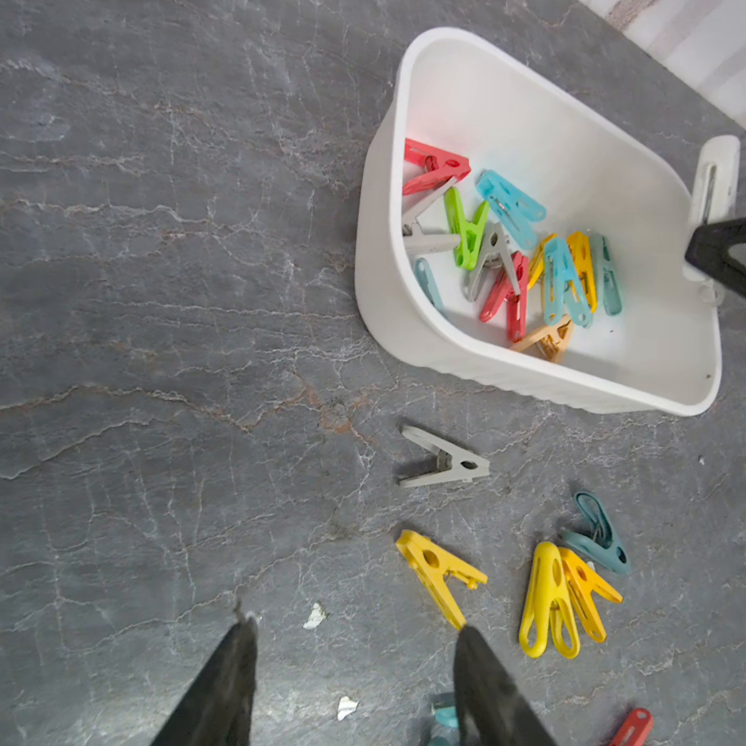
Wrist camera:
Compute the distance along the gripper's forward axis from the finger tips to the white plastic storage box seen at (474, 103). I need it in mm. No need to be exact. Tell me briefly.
Approx. 235 mm.
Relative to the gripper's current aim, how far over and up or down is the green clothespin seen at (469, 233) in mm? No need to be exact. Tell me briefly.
75 mm to the right and 46 mm up.
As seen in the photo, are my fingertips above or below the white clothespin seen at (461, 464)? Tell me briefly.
In the photo, the fingertips are below the white clothespin seen at (461, 464).
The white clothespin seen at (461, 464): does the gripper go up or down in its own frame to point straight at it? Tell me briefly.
It's down.
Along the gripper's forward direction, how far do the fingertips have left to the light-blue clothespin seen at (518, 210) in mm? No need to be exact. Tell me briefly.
About 255 mm.
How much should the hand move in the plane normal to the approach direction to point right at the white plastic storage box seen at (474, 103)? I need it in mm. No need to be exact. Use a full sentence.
The gripper should go 72 mm to the right and 112 mm up.
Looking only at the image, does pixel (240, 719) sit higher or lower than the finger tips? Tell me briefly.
In the image, pixel (240, 719) appears lower than the finger tips.
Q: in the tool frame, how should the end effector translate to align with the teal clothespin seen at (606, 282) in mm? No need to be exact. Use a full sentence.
Move 194 mm to the right and 6 mm up to align with the teal clothespin seen at (606, 282).
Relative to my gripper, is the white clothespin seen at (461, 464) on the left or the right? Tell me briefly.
Going by the photo, right.
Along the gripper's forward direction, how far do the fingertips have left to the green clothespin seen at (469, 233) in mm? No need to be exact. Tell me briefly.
Estimated 228 mm.
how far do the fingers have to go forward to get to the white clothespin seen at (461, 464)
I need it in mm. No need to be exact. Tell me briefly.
Still 140 mm.
